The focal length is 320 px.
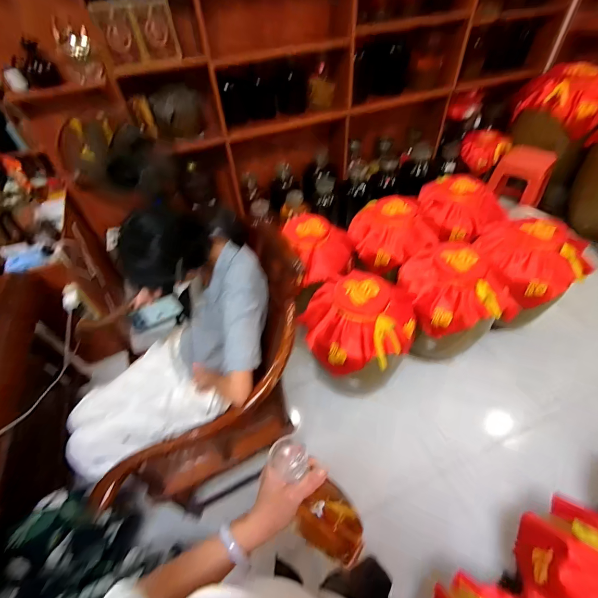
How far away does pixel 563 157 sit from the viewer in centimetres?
194.0

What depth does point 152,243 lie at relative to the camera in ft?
2.27

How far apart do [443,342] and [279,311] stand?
962 mm

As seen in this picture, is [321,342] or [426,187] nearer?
[321,342]

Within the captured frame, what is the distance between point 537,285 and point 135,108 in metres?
2.01

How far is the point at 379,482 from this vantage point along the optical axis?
1.27m

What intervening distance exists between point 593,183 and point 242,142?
2.07 m

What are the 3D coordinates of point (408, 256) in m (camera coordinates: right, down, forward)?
(0.506, -0.197, 1.493)

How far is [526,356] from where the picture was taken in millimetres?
1568

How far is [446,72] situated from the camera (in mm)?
1915

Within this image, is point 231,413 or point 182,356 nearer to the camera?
point 231,413

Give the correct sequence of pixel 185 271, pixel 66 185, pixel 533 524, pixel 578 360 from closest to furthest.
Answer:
pixel 185 271
pixel 533 524
pixel 578 360
pixel 66 185

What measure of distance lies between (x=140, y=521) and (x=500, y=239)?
1.84m

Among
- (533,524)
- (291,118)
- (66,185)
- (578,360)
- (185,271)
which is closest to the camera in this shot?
(185,271)

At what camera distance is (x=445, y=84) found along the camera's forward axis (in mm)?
1961

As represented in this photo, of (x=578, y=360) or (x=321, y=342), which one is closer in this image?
(x=321, y=342)

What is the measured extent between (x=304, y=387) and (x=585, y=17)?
2586mm

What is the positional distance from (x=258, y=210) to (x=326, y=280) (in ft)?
2.58

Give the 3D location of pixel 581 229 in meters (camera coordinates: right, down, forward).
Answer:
(1.761, -0.433, 2.007)

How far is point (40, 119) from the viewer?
56.33 inches

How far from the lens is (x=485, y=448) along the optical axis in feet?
4.20

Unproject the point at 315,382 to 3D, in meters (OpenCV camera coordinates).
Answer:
(0.078, 0.396, 1.525)

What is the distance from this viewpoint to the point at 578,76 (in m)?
1.81
